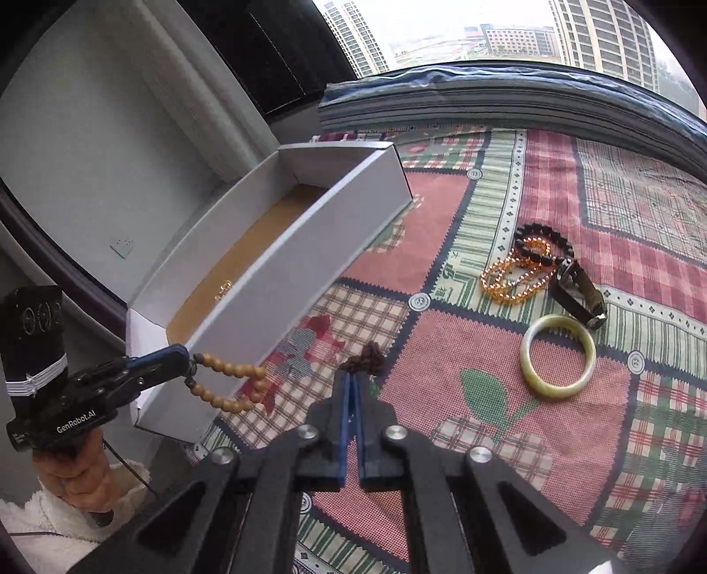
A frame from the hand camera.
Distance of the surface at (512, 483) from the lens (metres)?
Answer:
0.052 metres.
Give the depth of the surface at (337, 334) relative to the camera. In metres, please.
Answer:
0.304 metres.
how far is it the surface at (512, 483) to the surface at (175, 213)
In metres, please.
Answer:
1.204 metres.
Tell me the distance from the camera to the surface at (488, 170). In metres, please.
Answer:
0.346 metres.
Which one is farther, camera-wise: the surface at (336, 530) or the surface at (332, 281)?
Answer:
The surface at (332, 281).
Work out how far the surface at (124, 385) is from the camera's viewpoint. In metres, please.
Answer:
0.123 metres.
